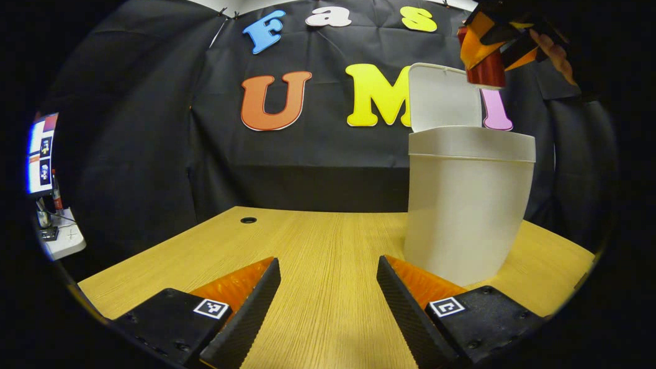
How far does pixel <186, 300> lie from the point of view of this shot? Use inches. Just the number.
2.5
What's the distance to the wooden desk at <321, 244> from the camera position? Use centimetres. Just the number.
43.2
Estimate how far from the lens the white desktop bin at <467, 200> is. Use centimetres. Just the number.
20.4
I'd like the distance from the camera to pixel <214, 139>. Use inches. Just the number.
26.5
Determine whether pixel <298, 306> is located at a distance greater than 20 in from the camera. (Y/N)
N
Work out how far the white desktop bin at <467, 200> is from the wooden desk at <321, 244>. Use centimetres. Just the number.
32.3
